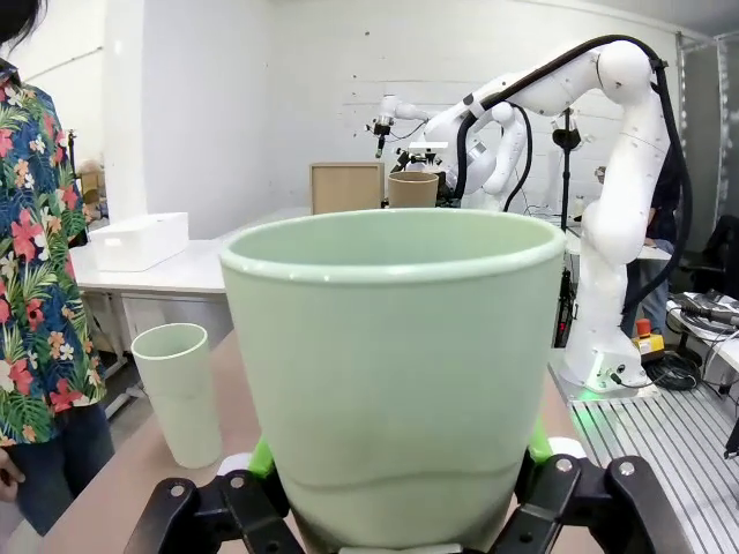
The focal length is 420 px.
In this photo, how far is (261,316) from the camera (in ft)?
0.234

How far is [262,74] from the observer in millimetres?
3219

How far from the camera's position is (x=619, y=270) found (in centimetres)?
75.0

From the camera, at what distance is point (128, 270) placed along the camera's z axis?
1302 mm

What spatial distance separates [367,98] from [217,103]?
1.516 metres

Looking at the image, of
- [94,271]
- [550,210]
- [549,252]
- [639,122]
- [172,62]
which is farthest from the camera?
[550,210]

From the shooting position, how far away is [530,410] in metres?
0.084

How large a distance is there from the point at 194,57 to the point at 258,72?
115.3 centimetres

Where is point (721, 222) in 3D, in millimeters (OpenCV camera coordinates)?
(2418, -437, 2148)

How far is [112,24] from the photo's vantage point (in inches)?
59.23

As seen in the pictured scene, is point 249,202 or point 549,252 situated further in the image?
point 249,202

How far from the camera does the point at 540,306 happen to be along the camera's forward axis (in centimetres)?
7.2

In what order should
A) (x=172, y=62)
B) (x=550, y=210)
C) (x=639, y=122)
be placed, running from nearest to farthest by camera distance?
1. (x=639, y=122)
2. (x=172, y=62)
3. (x=550, y=210)

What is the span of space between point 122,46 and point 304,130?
216.3 cm

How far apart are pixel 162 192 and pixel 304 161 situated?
6.372ft

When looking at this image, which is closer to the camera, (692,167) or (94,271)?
(94,271)

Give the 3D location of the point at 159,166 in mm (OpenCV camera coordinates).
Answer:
(-1068, -600, 1878)

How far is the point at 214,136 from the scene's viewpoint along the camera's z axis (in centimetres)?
245.6

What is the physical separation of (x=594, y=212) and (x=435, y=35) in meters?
3.271

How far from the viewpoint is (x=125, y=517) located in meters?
0.352

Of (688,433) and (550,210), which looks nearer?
(688,433)

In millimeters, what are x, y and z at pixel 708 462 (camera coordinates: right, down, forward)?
(624, 328, 542)

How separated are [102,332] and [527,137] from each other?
9.295 feet
